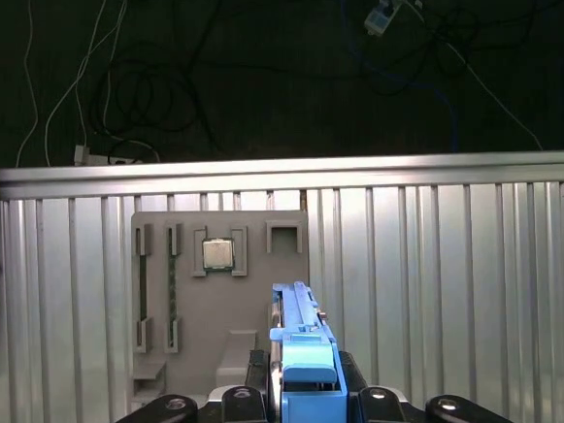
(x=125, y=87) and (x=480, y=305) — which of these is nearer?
(x=480, y=305)

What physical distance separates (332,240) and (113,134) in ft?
3.59

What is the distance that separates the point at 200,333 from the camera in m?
0.45

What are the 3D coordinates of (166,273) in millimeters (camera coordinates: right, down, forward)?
(-131, 70, 433)

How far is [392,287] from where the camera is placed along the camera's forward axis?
465mm

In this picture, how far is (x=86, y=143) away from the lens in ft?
4.27

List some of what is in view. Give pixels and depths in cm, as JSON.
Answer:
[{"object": "disk", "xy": [303, 320], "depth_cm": 15.9}, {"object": "processor chip", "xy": [218, 255], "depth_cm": 44.0}, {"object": "grey parts fixture", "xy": [221, 302], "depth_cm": 44.9}]

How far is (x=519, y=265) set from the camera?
0.47m

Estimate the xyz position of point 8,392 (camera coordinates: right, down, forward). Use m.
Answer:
(-0.329, 0.218, 0.449)

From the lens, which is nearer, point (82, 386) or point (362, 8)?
point (82, 386)

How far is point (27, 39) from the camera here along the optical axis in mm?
1310

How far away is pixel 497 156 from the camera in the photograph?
46.7 cm

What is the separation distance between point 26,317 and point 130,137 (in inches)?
37.49

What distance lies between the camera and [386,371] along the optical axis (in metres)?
0.46

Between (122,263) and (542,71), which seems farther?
(542,71)

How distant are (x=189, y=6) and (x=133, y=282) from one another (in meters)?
1.18

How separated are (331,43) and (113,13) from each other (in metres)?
0.76

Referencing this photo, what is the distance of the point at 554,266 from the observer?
471 millimetres
